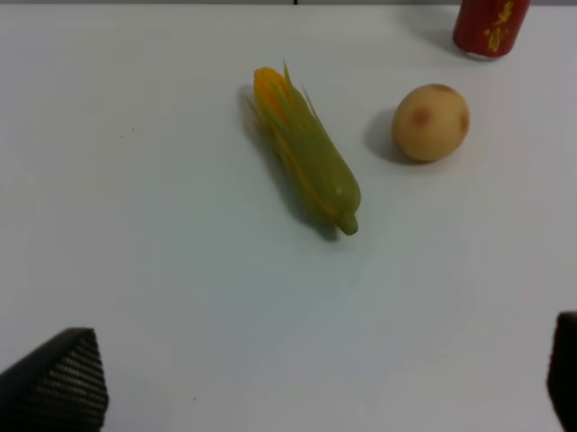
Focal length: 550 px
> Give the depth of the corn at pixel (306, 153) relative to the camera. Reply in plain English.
Close to 438 mm.
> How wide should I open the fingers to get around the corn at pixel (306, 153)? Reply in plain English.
Close to 47 mm.
